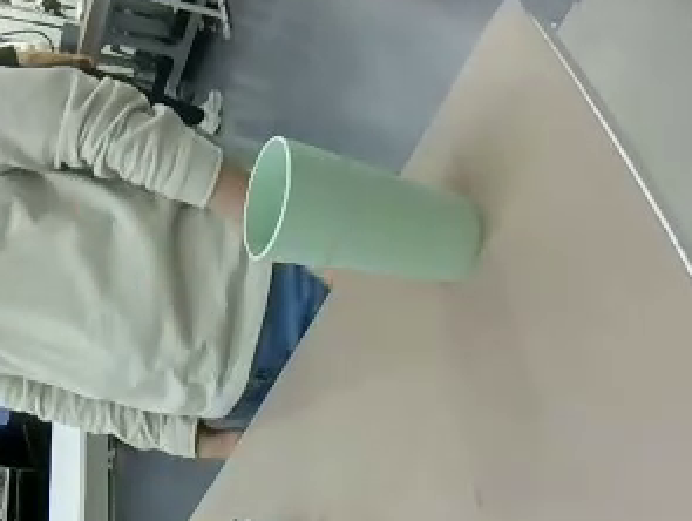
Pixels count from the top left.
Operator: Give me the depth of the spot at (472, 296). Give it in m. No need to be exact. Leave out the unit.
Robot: 0.6
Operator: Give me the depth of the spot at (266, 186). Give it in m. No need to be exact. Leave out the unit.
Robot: 0.6
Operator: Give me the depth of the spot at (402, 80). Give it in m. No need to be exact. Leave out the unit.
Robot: 2.8
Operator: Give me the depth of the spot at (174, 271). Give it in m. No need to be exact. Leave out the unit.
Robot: 1.0
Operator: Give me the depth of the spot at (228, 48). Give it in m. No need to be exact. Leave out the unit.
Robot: 4.7
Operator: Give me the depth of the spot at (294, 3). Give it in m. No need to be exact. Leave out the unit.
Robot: 4.0
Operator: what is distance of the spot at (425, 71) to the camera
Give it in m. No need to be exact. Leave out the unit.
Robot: 2.6
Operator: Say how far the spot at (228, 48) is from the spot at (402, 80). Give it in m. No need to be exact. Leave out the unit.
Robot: 2.2
